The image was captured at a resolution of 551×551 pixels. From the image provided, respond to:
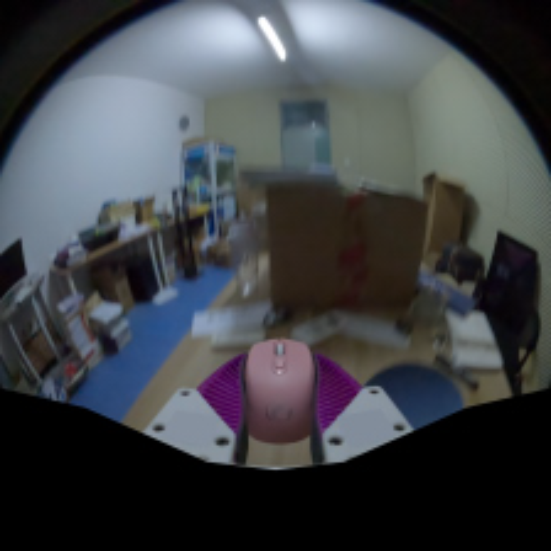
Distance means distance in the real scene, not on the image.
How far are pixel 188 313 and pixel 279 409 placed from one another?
6.443 ft

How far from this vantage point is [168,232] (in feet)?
9.04

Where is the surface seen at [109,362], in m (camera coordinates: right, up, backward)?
(-1.286, -0.679, -1.162)

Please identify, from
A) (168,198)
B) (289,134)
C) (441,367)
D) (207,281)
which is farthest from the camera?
(289,134)

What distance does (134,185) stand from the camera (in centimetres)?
216.9

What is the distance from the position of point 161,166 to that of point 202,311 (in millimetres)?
2340

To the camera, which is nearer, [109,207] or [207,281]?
[109,207]

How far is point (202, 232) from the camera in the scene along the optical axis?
3.20 m

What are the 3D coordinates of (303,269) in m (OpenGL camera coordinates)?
(0.067, 0.013, -0.515)

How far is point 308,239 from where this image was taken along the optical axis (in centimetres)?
48.4

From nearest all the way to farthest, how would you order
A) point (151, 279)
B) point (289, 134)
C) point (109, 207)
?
1. point (109, 207)
2. point (151, 279)
3. point (289, 134)

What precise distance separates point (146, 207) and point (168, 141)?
1.40 m

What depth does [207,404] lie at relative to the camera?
0.278 feet

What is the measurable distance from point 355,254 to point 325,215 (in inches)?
4.67

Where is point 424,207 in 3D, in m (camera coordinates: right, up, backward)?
(0.374, 0.169, -0.426)

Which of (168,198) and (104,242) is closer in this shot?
(104,242)

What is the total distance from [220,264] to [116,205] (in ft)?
5.35

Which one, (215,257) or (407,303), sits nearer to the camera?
(407,303)

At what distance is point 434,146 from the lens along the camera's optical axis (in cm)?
197.7

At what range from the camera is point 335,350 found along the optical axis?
16.64 inches

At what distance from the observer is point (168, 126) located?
2470 mm

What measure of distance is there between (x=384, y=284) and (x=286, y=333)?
0.29 m

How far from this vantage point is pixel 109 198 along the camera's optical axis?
1.80 meters
